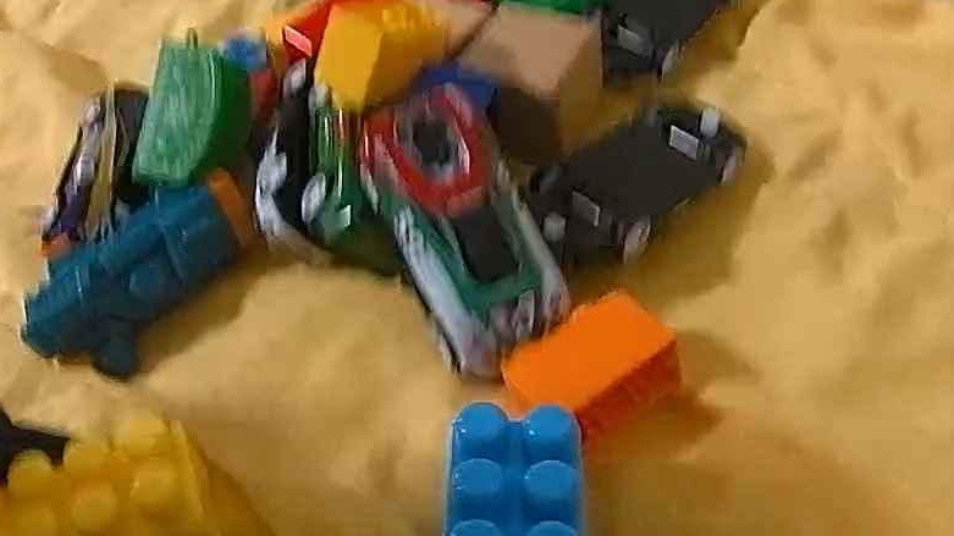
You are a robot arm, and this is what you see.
Prompt: Taking image rows numbered from the bottom, is the row of the orange brick near 601,366 minus the row of the yellow brick near 94,488 negative or positive?
Response: Positive.

Prompt: Is a leftward move in the image the correct choice for getting from the blue studded brick near 516,519 to the yellow brick near 94,488?
Response: Yes.

Prompt: Tearing strips off a print of this image starting at its bottom, which of the blue studded brick near 516,519 or the orange brick near 601,366 is torn away first?
Response: The blue studded brick.

